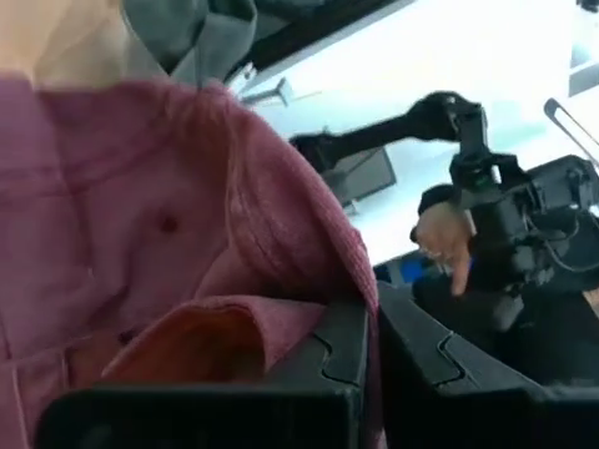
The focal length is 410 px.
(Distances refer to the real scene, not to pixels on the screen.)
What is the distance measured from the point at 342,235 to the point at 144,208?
0.253 feet

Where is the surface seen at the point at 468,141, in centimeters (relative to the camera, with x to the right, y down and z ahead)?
(24.9, -12.2, 58.5)

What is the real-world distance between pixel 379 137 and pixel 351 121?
215.8 centimetres

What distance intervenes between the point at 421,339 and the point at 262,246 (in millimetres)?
52

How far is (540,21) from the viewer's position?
2.419 metres

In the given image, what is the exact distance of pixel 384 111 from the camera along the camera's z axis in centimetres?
283.1

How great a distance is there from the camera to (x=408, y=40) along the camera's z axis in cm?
261.3

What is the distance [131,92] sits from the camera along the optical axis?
0.465 ft

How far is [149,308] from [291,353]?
8.8 cm

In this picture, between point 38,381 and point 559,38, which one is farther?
point 559,38

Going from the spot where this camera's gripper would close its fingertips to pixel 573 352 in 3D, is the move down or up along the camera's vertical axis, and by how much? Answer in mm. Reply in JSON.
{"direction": "down", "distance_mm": 157}

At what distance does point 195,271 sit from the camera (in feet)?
0.442

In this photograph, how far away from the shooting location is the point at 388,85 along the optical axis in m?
2.767

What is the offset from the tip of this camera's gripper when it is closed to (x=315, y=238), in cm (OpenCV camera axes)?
(-1.0, -1.6, -0.3)

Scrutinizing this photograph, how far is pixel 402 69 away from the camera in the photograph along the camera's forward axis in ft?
8.868

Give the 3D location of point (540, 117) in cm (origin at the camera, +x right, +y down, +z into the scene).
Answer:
(161.6, -71.5, 262.4)

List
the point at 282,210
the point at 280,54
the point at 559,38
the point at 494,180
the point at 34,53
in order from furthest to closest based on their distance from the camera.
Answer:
the point at 559,38 → the point at 280,54 → the point at 494,180 → the point at 34,53 → the point at 282,210

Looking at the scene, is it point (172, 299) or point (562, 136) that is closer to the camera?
point (172, 299)

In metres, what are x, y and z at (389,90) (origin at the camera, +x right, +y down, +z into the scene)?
(0.628, -0.930, 2.777)

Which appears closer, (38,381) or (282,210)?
(282,210)

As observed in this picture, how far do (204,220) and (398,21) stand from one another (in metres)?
2.845

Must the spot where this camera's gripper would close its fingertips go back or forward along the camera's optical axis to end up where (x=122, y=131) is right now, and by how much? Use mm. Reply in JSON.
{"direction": "forward", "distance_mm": 34}

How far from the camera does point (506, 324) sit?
46.8 centimetres

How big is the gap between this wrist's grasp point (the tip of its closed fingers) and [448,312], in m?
0.465

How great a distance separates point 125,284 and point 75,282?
17 millimetres

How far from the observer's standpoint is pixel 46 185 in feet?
0.466

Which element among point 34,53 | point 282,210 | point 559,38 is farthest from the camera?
point 559,38
